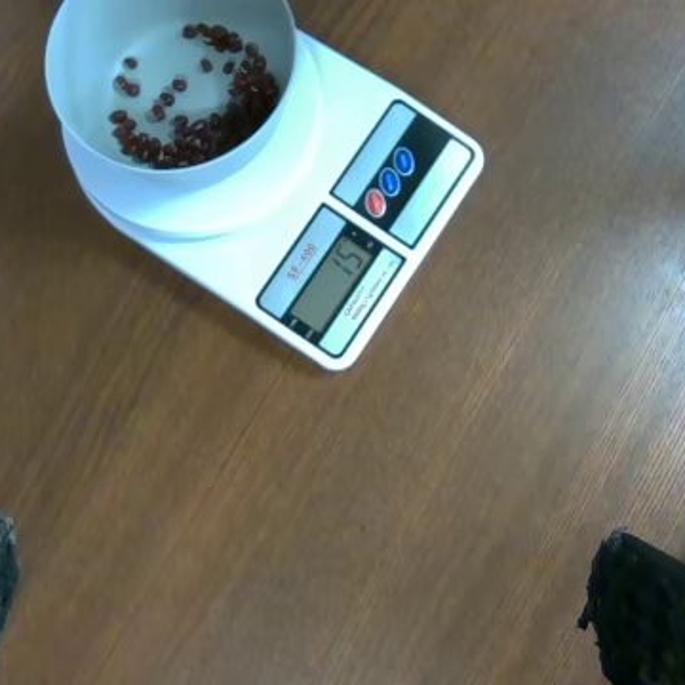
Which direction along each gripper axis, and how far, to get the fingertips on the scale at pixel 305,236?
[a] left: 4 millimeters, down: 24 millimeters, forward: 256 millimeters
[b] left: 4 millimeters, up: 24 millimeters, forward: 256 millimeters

a

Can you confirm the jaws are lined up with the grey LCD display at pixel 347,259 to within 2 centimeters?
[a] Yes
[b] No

b

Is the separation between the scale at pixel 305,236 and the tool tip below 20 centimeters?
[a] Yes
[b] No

b

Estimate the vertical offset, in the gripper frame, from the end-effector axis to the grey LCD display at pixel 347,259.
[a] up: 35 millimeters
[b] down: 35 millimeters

b

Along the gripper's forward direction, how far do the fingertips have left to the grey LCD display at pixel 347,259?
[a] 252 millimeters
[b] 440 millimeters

a

